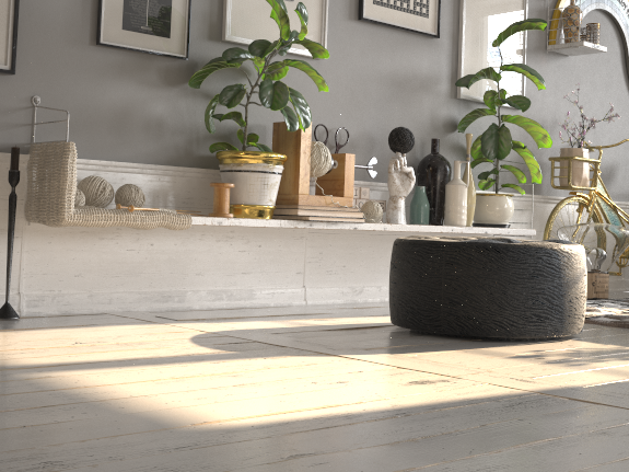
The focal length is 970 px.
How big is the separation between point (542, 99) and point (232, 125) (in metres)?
2.30

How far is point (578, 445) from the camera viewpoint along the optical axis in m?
1.74

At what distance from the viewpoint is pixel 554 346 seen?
3208 mm

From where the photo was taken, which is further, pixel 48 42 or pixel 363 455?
pixel 48 42

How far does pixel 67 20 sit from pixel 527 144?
294 centimetres

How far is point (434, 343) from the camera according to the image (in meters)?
3.21

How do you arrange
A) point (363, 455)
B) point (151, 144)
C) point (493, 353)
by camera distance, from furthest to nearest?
point (151, 144) → point (493, 353) → point (363, 455)

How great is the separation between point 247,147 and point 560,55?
2.48 m

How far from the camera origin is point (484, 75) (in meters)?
5.09

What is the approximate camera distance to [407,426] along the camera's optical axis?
1.87 meters

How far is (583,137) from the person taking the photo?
18.9 feet

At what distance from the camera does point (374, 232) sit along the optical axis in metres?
4.87

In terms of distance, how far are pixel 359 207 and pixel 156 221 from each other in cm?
126

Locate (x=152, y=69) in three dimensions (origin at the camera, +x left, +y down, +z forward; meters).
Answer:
(0.67, -0.69, 4.01)

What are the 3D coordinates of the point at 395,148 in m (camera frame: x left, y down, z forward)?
(-0.40, -0.43, 4.71)

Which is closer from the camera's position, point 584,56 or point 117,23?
point 117,23

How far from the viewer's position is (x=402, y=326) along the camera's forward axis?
349cm

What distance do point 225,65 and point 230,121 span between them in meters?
0.31

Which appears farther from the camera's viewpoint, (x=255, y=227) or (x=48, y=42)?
(x=255, y=227)

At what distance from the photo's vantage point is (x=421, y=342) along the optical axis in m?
3.22

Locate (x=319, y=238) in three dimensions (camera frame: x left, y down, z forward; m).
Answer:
(-0.03, 0.01, 4.63)

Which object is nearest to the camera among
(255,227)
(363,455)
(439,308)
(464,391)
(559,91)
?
(363,455)

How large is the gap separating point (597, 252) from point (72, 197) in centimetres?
304
